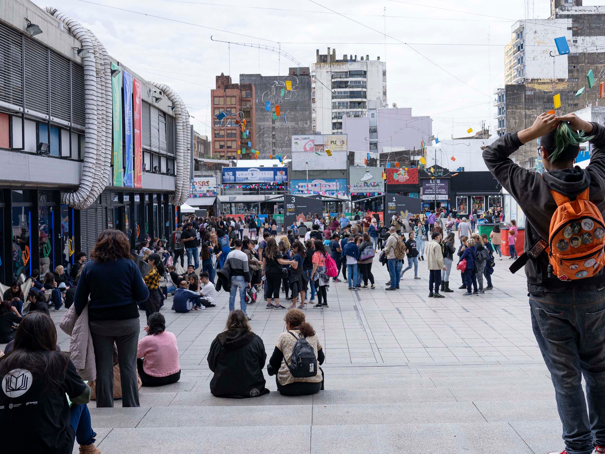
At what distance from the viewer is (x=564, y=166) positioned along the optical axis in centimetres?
287

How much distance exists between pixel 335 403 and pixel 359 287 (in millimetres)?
11772

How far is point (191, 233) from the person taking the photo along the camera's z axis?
66.3 feet

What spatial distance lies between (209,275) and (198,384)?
35.6 ft

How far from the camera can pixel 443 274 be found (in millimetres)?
16256

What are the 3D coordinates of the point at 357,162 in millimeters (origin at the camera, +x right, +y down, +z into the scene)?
(5914, -6867, 64935)

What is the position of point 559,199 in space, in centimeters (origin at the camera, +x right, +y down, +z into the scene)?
(114, -12, 270)

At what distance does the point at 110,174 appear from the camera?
20080 millimetres

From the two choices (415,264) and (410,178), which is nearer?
(415,264)

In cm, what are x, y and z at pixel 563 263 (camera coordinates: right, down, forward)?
(114, 16, 266)

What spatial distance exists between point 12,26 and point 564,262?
1414 cm

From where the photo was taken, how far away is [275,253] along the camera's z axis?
13.9 meters

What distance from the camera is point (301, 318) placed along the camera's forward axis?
6516mm

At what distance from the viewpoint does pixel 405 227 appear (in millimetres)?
30896

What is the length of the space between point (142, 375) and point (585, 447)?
18.4 ft

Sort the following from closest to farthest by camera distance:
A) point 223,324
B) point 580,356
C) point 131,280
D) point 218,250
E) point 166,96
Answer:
point 580,356
point 131,280
point 223,324
point 218,250
point 166,96

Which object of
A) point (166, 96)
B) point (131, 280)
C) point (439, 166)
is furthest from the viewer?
point (439, 166)

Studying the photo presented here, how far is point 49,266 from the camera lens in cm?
1717

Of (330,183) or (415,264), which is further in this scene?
(330,183)

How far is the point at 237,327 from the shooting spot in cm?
634

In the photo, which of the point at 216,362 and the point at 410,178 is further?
the point at 410,178

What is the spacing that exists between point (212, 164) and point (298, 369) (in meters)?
66.2

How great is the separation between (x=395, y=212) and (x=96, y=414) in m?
31.6
